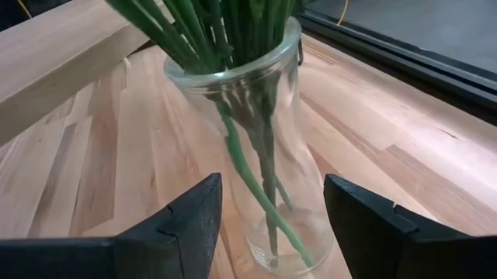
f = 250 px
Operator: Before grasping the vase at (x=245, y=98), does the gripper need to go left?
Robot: Yes.
